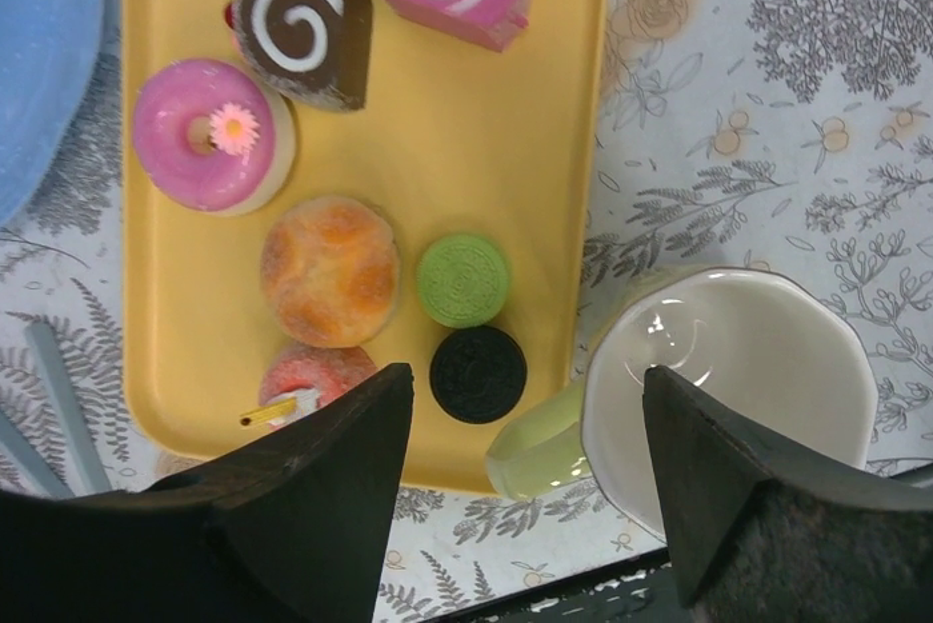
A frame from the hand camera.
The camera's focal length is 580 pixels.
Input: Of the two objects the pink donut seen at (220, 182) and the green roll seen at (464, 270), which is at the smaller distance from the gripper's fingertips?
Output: the green roll
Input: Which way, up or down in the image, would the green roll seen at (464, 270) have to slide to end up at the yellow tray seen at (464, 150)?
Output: up
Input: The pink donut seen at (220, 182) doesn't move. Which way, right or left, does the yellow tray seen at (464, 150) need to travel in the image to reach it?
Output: left
